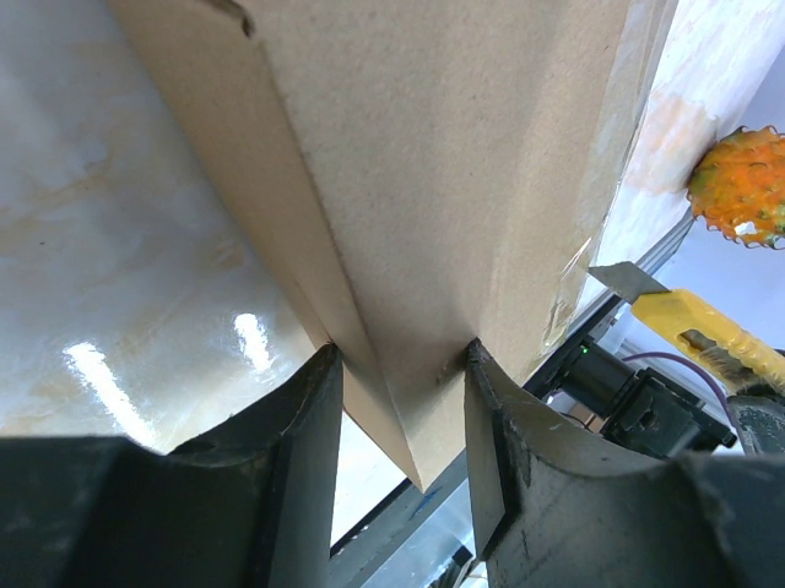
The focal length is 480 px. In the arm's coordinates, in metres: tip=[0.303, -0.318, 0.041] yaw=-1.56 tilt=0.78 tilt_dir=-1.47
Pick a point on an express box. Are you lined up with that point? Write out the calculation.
Express box: at (466, 161)
Where the gripper would land, going straight down: (401, 356)
Gap right in the image ≈ -0.007 m (as if seen from straight overhead; perspective puts the point's pixel right of the landing spot)
Gap up in the image ≈ 0.081 m
Image right, in the arm's axes = (cos(yaw), sin(yaw)) = (cos(-1.56), sin(-1.56)) = (0.011, -1.000)
Image up, in the arm's axes = (-sin(yaw), cos(yaw)) = (1.000, 0.011)
Move = gap right * image right + gap up * image up = -0.007 * (0.011, -1.000) + 0.081 * (1.000, 0.011) = (0.081, 0.008) m
New position = tip + move = (0.303, -0.318) + (0.081, 0.008) = (0.384, -0.310) m
Distance to move = sqrt(0.081^2 + 0.008^2) = 0.081 m
Lined up (within 0.02 m)? 0.081 >= 0.02, so no
